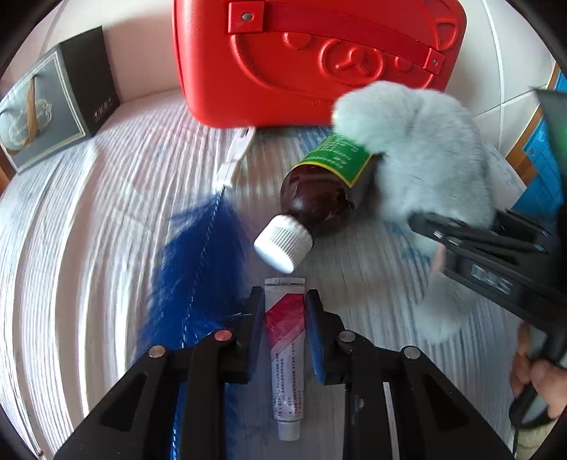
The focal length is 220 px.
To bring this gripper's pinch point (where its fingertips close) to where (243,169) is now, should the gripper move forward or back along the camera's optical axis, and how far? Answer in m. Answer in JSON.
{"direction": "forward", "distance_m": 0.038}

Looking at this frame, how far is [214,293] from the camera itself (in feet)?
0.378

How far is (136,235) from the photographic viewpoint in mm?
135

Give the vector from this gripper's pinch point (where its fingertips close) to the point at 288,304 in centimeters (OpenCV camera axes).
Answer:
(0.3, -0.2, -2.5)

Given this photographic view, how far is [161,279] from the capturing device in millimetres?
118

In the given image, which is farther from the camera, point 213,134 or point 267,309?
point 213,134

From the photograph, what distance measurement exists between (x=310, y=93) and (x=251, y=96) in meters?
0.045

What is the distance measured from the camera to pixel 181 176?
0.163 meters

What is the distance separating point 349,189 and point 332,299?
0.065 meters

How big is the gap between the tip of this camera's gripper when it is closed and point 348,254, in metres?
0.052

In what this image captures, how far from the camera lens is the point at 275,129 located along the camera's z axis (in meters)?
0.196

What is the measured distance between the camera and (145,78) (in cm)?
22.5

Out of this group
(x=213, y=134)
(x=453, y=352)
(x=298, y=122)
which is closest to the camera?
(x=453, y=352)

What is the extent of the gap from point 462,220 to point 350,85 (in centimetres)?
13.0

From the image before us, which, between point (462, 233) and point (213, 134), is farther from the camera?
point (213, 134)

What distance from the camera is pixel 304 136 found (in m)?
0.193

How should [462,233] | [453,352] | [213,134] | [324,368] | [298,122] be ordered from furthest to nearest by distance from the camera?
1. [213,134]
2. [298,122]
3. [453,352]
4. [462,233]
5. [324,368]

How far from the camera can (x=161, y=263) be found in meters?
0.123

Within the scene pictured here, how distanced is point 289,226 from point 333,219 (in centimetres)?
2.4

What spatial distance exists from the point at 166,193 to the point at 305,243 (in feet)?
0.403

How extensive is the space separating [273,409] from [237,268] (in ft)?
0.274

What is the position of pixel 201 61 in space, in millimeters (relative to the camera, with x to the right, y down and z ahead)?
(-55, -120, 102)

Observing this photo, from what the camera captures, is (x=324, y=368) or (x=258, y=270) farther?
(x=258, y=270)

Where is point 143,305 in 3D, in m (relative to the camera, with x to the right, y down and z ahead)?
(-0.087, 0.041, 0.112)

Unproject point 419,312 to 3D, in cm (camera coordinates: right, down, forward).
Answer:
(9.1, 4.8, 11.7)

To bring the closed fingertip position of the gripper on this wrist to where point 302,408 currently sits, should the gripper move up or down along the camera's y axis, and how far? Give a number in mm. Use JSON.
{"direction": "down", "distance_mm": 52}

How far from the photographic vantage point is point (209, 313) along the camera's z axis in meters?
0.110
